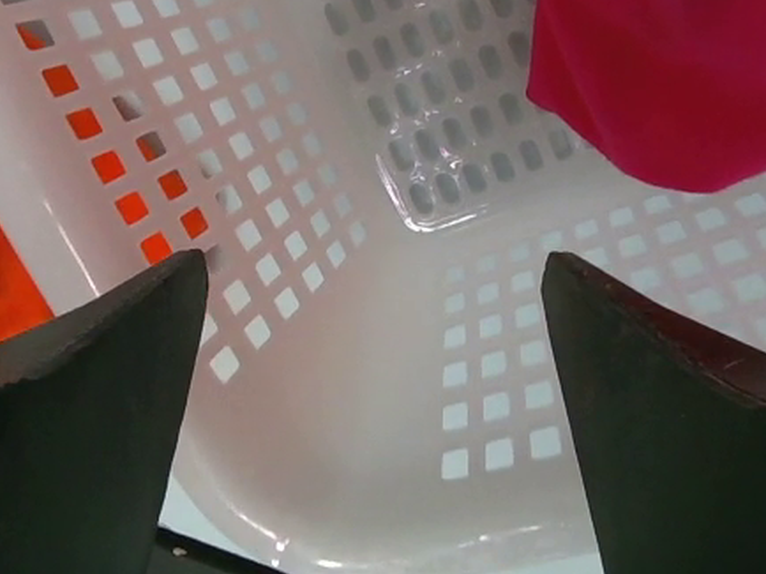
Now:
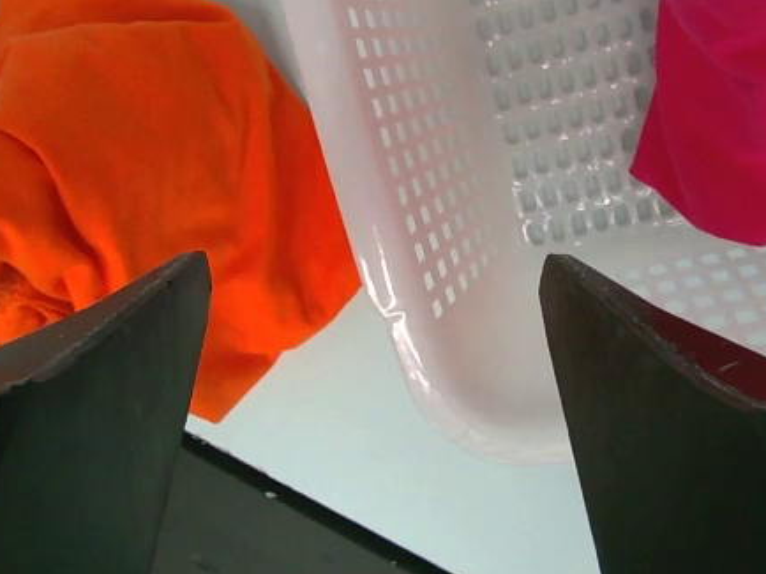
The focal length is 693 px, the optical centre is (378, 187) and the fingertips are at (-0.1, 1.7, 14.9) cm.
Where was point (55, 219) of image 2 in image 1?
out of view
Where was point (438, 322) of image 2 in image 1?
[224, 387]
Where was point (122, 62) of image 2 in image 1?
out of view
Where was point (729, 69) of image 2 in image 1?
out of view
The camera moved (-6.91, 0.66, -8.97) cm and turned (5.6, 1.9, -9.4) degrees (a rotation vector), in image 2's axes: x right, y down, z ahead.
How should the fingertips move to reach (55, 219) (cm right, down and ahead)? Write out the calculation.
Same point in image 1: out of view, so can't triangulate
Depth by eye ≈ 22.3 cm
Right of the camera = (x − centre x) × depth ÷ focal length = (55 − 378) × 22.3 ÷ 693 = -10.4 cm
Down from the camera = (y − centre y) × depth ÷ focal length = (219 − 187) × 22.3 ÷ 693 = 1.0 cm
Offset = (right, down, depth) − fingertips = (-10.4, 1.0, 22.3) − (-0.1, 1.7, 14.9) = (-10.3, -0.7, 7.4) cm
If I closed now, would that point be between the fingertips? no
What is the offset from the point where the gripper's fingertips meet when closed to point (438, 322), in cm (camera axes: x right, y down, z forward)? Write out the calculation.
Same point in image 1: (224, 387)
Lens distortion: small
Without the rotation = (224, 387) rotated by (-5.6, -1.9, 9.4) degrees = (157, 433)
Disparity in x = 157 − 438 = -281 px
Pixels from centre = 157 − 378 = -221 px
Depth = (focal length × move right − pixels from centre × move ahead) ÷ disparity = (693 × (-6.91) − (-221) × (-8.97)) ÷ (-281) = (-4788.63 − 1982.37) ÷ (-281) = -6771 ÷ (-281) = 24.1 cm
Right of the camera = (x − centre x) × depth ÷ focal length = (438 − 378) × 24.1 ÷ 693 = 2.1 cm
Down from the camera = (y − centre y) × depth ÷ focal length = (322 − 187) × 24.1 ÷ 693 = 4.7 cm
Offset = (right, down, depth) − fingertips = (2.1, 4.7, 24.1) − (-0.1, 1.7, 14.9) = (2.2, 3.0, 9.2) cm
If I closed now, would that point be between the fingertips? no
